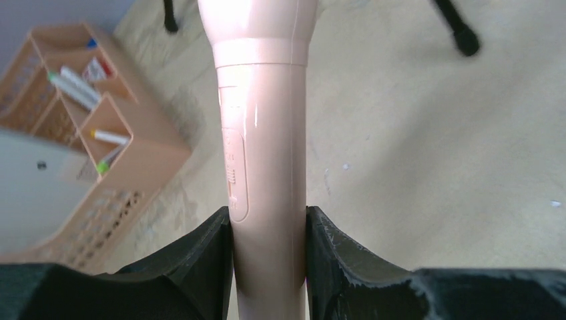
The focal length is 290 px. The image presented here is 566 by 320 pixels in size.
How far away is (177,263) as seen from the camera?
0.075 m

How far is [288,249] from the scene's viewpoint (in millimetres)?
113

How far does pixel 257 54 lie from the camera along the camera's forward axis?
0.308 feet

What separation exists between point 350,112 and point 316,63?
0.238ft

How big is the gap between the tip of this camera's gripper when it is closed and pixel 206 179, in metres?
0.235

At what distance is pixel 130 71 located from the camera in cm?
44.9

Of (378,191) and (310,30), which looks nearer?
(310,30)

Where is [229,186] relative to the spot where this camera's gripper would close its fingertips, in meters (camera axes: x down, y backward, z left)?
(-0.016, 0.036, 0.015)

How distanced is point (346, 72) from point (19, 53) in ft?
1.685

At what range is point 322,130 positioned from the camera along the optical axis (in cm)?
30.7

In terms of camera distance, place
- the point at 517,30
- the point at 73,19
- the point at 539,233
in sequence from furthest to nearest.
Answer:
the point at 73,19
the point at 517,30
the point at 539,233

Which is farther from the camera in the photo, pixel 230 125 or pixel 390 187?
pixel 390 187

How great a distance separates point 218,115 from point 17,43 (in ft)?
1.253

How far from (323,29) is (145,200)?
32.0 centimetres

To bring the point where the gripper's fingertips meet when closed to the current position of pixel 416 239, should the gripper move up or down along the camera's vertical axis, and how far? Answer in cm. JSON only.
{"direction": "down", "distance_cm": 4.3}

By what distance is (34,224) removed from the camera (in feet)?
1.149

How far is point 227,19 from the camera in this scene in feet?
0.301

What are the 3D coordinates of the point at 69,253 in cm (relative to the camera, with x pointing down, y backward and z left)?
(11.8, -37.1, 28.6)

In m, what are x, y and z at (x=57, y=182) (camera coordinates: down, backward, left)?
(0.023, -0.341, 0.277)

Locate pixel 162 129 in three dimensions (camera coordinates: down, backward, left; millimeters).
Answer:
(-43, -366, 160)

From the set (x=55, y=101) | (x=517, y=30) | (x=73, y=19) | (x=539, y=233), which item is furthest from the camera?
(x=73, y=19)

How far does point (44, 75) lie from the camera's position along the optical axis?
1.382 feet

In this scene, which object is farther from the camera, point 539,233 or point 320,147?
point 320,147

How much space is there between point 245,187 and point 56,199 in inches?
14.43

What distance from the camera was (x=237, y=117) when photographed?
3.98 inches

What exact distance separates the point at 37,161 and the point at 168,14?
0.816 feet

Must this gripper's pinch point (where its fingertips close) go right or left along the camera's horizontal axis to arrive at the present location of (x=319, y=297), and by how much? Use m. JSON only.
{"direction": "right", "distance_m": 0.018}
